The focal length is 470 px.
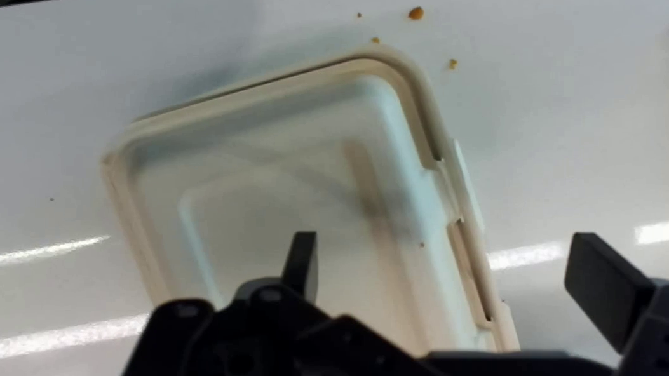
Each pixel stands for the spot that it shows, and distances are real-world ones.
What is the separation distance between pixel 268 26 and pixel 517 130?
0.501 feet

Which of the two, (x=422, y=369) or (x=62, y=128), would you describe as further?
(x=62, y=128)

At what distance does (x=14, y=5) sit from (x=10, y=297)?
0.16 metres

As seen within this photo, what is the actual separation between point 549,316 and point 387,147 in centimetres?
16.5

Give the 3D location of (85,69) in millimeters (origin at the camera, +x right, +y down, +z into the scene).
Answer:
(-133, -63, 259)

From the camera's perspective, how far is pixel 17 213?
26.4 centimetres

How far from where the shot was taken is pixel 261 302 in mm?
112

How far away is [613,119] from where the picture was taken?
0.882 feet

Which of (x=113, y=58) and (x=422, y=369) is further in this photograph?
(x=113, y=58)

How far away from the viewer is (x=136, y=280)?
0.27 metres

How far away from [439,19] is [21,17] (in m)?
0.22

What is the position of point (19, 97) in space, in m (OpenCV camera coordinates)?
(-0.169, -0.049, 0.259)

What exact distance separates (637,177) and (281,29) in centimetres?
22.5

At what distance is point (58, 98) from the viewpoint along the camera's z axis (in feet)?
0.85

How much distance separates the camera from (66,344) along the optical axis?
0.27m

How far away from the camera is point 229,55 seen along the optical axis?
0.26 meters

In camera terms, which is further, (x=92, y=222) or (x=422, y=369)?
(x=92, y=222)

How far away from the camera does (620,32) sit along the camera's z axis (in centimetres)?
26.5

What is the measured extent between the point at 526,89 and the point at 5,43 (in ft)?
0.93

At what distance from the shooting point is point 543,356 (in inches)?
3.71

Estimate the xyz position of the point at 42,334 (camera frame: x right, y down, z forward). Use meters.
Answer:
(-0.166, 0.084, 0.270)
